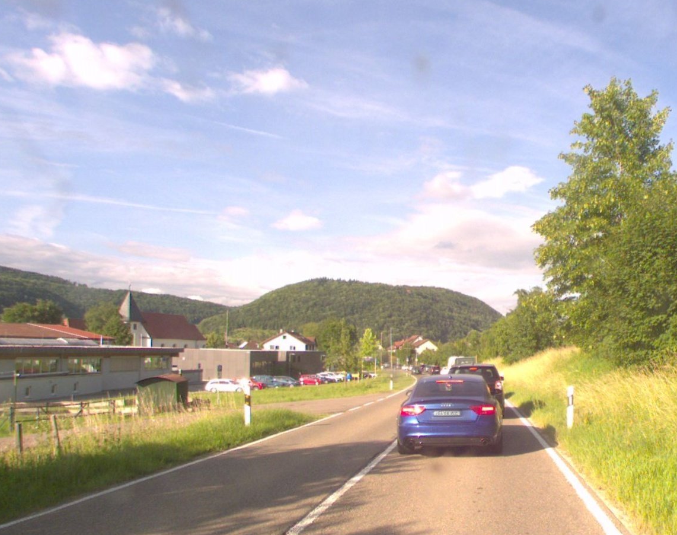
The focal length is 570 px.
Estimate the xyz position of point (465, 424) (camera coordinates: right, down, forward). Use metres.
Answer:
(1.99, 2.41, 8.69)

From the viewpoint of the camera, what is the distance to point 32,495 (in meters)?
7.40

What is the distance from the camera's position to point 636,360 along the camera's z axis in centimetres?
1872

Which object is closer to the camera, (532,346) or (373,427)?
(373,427)

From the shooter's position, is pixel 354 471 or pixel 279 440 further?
pixel 279 440

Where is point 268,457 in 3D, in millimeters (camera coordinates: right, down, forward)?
(-1140, 3181, 10009)

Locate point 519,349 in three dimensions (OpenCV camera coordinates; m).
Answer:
(18.86, 8.23, 57.59)

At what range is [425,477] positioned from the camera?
24.5 feet

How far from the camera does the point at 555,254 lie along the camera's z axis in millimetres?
25084

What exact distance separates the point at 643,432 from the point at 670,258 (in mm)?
10989

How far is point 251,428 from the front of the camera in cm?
1331

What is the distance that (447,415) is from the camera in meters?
9.02

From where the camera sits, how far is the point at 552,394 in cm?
2112

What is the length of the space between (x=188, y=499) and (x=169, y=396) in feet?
80.9

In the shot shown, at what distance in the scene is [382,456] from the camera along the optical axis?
9.54 metres

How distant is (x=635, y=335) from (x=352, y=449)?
13.2 metres

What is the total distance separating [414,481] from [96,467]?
438 centimetres

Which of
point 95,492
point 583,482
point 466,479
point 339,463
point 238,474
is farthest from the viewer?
point 339,463

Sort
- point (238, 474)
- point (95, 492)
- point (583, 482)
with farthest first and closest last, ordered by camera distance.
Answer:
1. point (238, 474)
2. point (95, 492)
3. point (583, 482)

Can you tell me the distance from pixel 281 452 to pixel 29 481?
13.0 ft

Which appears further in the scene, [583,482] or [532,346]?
[532,346]

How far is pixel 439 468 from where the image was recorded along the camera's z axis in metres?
8.12

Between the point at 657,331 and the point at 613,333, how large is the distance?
71.7 inches
